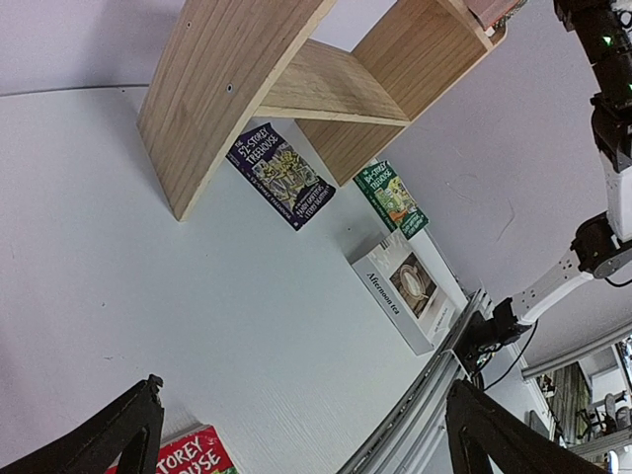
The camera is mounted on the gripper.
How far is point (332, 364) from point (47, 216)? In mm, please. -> ~437 millimetres
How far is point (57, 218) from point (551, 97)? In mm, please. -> ~971 millimetres
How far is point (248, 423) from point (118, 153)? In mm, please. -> ~411 millimetres
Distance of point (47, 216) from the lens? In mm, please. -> It's about 329 millimetres away.
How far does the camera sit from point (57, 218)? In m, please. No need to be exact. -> Around 0.34 metres.
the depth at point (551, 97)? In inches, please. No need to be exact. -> I'd say 24 inches.
